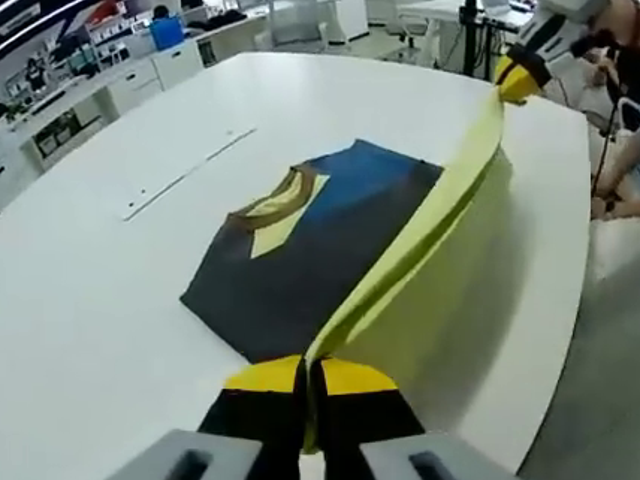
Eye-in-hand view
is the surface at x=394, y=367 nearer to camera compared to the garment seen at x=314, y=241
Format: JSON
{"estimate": true}

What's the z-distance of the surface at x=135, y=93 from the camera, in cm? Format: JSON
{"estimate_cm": 179.3}

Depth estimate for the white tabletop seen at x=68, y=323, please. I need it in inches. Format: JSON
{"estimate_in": 11.9}

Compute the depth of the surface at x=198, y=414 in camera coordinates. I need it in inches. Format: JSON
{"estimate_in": 8.9}

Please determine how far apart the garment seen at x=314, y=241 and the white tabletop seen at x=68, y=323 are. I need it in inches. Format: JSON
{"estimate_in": 13.4}

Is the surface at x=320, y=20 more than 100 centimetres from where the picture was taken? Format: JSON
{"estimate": true}

